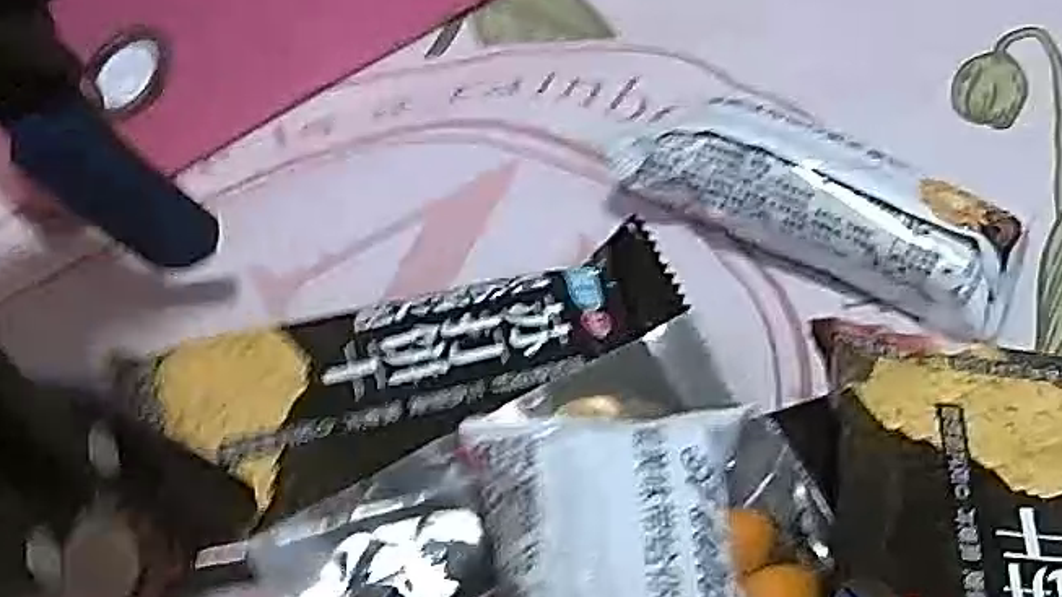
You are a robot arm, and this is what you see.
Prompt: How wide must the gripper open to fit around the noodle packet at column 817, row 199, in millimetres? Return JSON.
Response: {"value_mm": 33}

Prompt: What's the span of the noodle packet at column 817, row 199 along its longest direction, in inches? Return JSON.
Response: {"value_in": 3.7}

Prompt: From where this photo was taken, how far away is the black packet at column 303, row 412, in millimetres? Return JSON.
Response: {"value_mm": 237}

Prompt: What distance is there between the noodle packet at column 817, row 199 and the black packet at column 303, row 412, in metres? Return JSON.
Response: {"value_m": 0.125}

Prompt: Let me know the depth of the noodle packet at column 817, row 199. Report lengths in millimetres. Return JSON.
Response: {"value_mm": 277}

